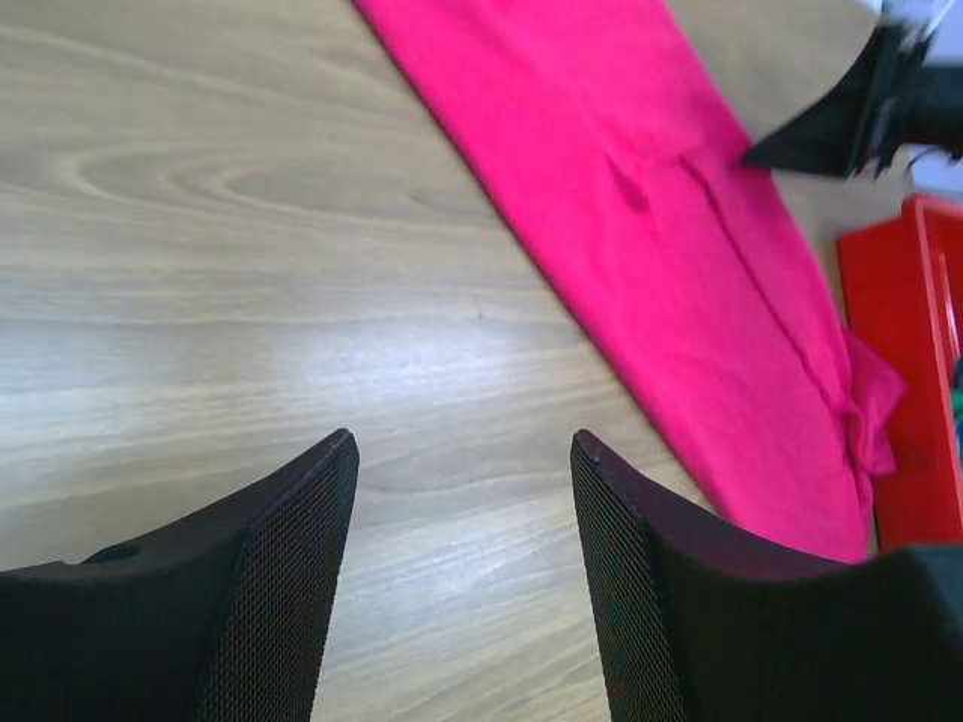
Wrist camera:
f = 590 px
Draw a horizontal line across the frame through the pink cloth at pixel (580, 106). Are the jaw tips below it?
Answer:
Yes.
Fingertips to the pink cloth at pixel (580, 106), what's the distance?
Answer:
315 millimeters.
